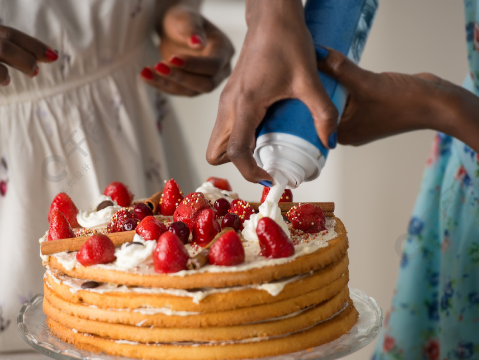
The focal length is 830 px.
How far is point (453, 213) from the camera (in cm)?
93.2
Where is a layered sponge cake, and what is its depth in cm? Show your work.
Position in the image: (196, 278)
Opposite edges: (45, 276), (347, 278)
Size in the image = sqrt((347 - 45)^2 + (278 - 276)^2) = 302 px
Physical size: about 23.8 cm
Distance from the camera = focal length * physical size / size in the image = 830 * 23.8 / 302 = 65.4 cm
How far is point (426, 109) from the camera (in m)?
0.79
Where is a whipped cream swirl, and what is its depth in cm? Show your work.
Position in the image: (98, 215)
Opposite edges: (80, 224), (116, 204)
Size in the image = sqrt((116 - 80)^2 + (224 - 204)^2) = 41 px
Physical size: about 3.9 cm
Distance from the camera = focal length * physical size / size in the image = 830 * 3.9 / 41 = 79.0 cm
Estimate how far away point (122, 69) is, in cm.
102.0
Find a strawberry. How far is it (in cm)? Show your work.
Position in the image: (273, 239)
Opposite edges: (259, 220), (285, 257)
Size in the image = sqrt((285 - 259)^2 + (257 - 220)^2) = 45 px
Physical size: about 3.6 cm
Distance from the camera = focal length * physical size / size in the image = 830 * 3.6 / 45 = 66.4 cm
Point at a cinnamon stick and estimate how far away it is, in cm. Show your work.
Position in the image: (80, 242)
Opposite edges: (40, 248), (134, 234)
Size in the image = sqrt((134 - 40)^2 + (248 - 234)^2) = 95 px
Physical size: about 8.0 cm
Distance from the camera = focal length * physical size / size in the image = 830 * 8.0 / 95 = 69.9 cm
